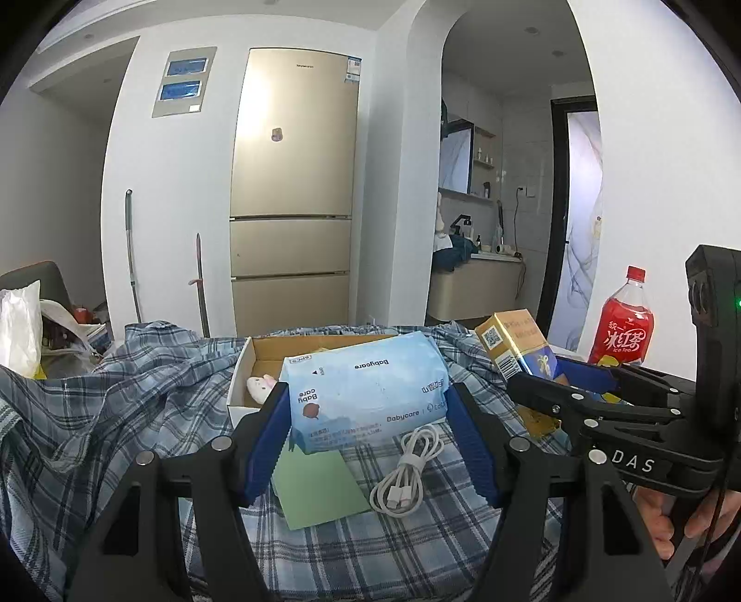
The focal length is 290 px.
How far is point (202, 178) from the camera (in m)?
1.27
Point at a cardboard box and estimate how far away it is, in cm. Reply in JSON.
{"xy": [260, 356], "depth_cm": 41.6}
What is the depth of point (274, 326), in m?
1.21
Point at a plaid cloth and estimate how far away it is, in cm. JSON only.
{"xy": [163, 379], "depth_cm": 29.2}
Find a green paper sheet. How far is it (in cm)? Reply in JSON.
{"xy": [317, 490], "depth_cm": 20.3}
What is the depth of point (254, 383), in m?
0.31
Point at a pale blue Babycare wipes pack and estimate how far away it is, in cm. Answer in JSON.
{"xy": [371, 391], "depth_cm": 11.0}
